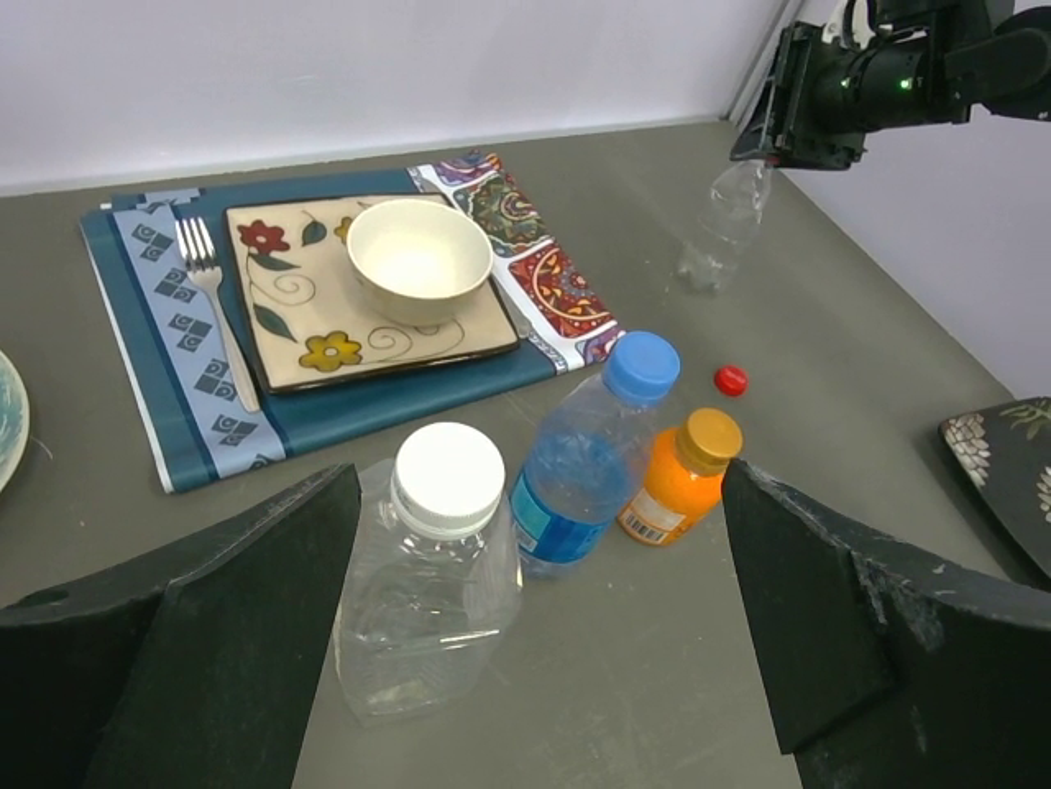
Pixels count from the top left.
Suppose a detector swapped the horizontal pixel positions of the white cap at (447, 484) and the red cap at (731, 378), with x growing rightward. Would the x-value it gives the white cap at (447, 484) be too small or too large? Too large.
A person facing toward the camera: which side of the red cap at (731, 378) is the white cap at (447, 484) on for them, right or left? Right.
